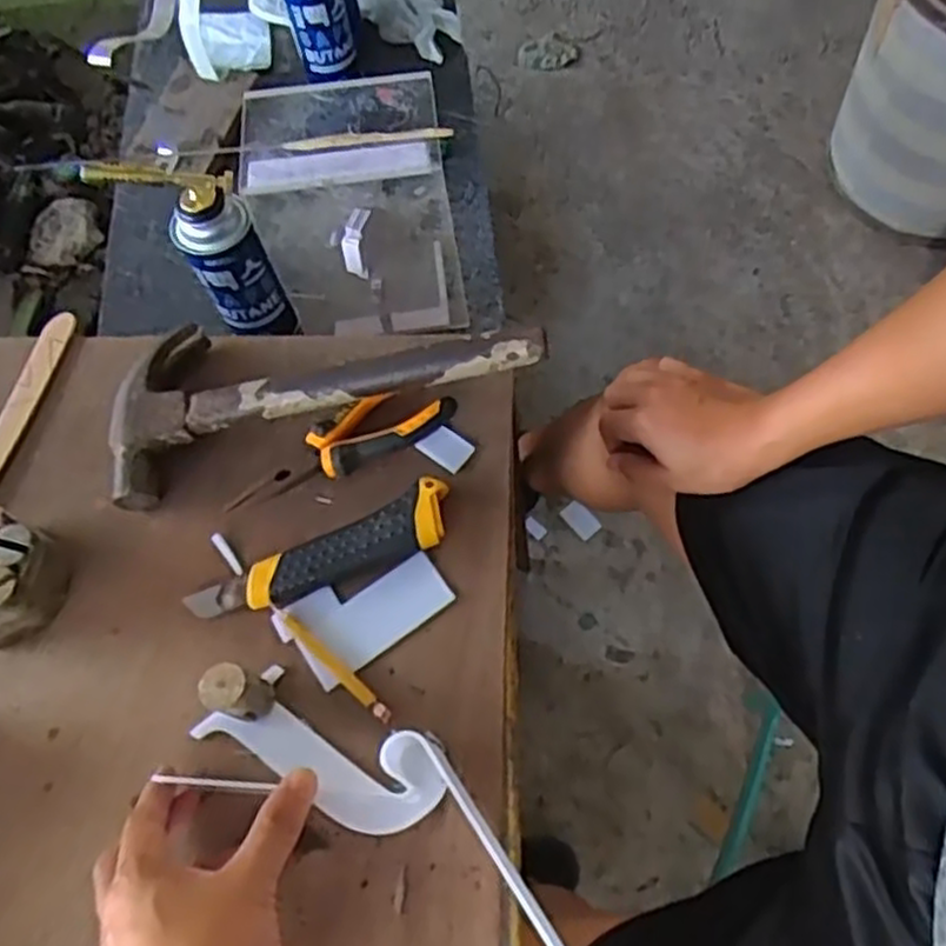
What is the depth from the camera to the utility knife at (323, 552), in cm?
52.7
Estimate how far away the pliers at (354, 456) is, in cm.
55.8
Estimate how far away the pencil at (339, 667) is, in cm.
50.3
